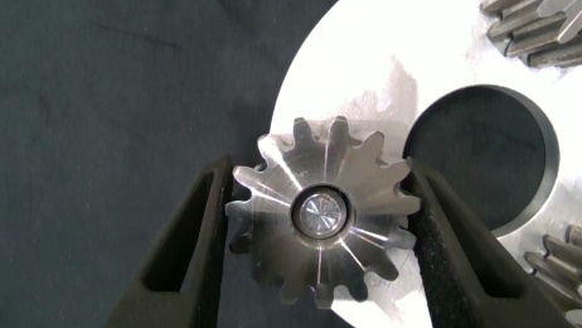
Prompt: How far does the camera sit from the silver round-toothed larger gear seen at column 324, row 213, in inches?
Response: The silver round-toothed larger gear seen at column 324, row 213 appears at a camera distance of 4.2 in.

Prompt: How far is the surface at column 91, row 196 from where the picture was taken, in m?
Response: The z-distance from the camera to the surface at column 91, row 196 is 0.143 m.

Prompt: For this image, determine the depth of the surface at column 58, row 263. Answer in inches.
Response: The depth of the surface at column 58, row 263 is 5.8 in.

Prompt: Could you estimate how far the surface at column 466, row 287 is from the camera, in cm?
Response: The estimated depth of the surface at column 466, row 287 from the camera is 7.9 cm.

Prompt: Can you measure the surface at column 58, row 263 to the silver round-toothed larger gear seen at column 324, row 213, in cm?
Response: The estimated distance from the silver round-toothed larger gear seen at column 324, row 213 to the surface at column 58, row 263 is 10.5 cm.

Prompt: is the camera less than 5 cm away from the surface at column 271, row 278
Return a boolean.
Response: False

